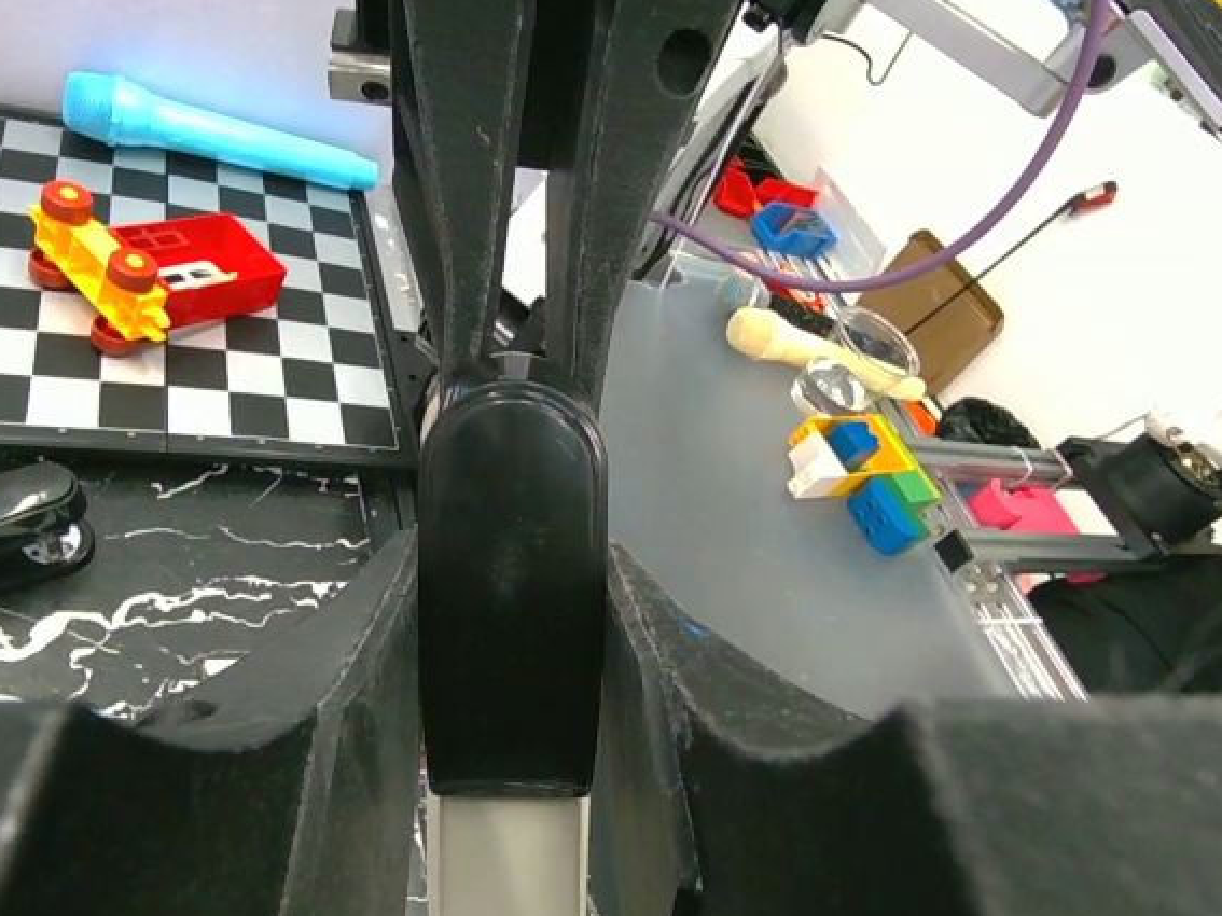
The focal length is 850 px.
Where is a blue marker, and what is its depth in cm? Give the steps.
Location: (216, 132)
Opposite edges: (63, 94), (362, 191)
Size in the image = √((362 − 63)² + (191 − 94)²) = 314 px
True size ≈ 23.1 cm
Distance from the camera = focal length × true size / size in the image = 850 × 23.1 / 314 = 62.5 cm
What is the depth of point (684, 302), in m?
0.85
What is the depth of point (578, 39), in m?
0.13
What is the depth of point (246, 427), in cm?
51.8
